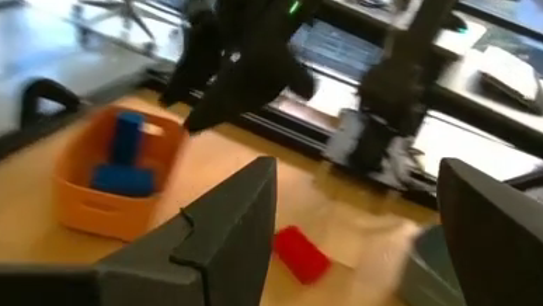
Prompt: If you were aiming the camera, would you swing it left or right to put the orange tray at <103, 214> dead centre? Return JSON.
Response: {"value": "left"}

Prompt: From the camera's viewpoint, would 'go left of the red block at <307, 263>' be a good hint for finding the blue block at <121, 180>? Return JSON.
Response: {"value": "yes"}

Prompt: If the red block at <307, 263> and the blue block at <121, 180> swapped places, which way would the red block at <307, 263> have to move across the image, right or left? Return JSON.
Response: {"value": "left"}

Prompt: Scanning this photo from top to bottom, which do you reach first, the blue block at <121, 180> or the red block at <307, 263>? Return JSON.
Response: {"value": "the blue block"}

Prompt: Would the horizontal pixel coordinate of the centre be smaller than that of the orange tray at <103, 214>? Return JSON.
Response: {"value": "no"}

